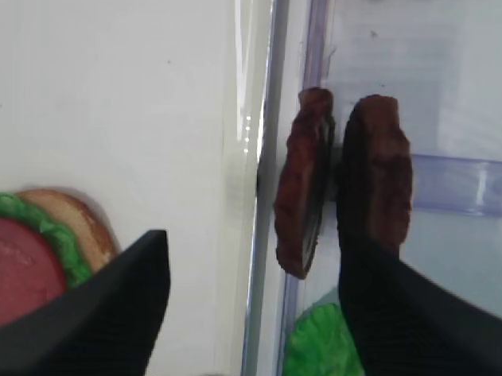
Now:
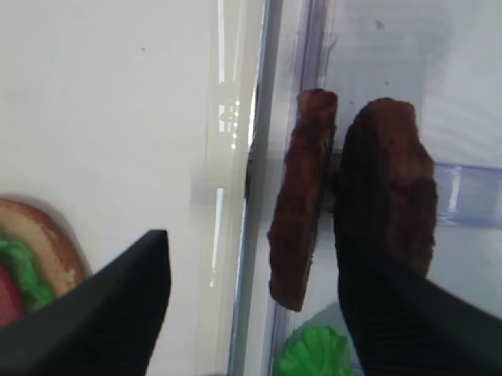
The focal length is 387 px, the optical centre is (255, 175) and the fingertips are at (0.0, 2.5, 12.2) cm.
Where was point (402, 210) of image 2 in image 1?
[383, 181]
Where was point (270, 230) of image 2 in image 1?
[275, 201]
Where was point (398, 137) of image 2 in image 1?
[381, 123]
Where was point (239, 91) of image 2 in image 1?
[251, 97]
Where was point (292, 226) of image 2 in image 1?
[292, 196]
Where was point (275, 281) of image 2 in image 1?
[280, 247]
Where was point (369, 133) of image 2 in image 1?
[360, 124]
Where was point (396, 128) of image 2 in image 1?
[379, 116]
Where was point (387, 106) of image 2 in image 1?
[374, 101]
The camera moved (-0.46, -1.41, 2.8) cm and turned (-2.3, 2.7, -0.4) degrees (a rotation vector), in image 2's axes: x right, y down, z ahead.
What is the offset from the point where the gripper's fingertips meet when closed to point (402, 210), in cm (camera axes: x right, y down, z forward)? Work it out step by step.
In image 1: (383, 181)
Lens distortion: small
Without the rotation = (383, 181) rotated by (2.3, -2.7, 0.4) degrees = (363, 166)
Shift in y = 166 - 210 = -44 px
Pixels from centre = 166 - 175 = -9 px
Depth = (focal length * move down - pixels from centre * move ahead) / shift = (387 * (-1.41) - (-9) * 2.8) / (-44) = (-545.67 - (-25.2)) / (-44) = -520.47 / (-44) = 11.8 cm
Right of the camera = (x - centre x) * depth / focal length = (402 - 255) * 11.8 / 387 = 4.5 cm
Down from the camera = (y - centre y) * depth / focal length = (210 - 175) * 11.8 / 387 = 1.1 cm
From the fingertips = (right, down, depth) - fingertips = (4.5, 1.1, 11.8) - (0.0, 2.5, 12.2) = (4.5, -1.4, -0.4) cm
Is that point where the fingertips would close? maybe
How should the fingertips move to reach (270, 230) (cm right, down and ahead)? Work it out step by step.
In image 1: (275, 201)
Lens distortion: small
Without the rotation = (275, 201) rotated by (2.3, -2.7, 0.4) degrees = (257, 185)
Shift in y = 185 - 230 = -45 px
Pixels from centre = 185 - 175 = 10 px
Depth = (focal length * move down - pixels from centre * move ahead) / shift = (387 * (-1.41) - 10 * 2.8) / (-45) = (-545.67 - 28) / (-45) = -573.67 / (-45) = 12.7 cm
Right of the camera = (x - centre x) * depth / focal length = (270 - 255) * 12.7 / 387 = 0.5 cm
Down from the camera = (y - centre y) * depth / focal length = (230 - 175) * 12.7 / 387 = 1.8 cm
From the fingertips = (right, down, depth) - fingertips = (0.5, 1.8, 12.7) - (0.0, 2.5, 12.2) = (0.5, -0.7, 0.5) cm
Is that point where the fingertips would close? maybe
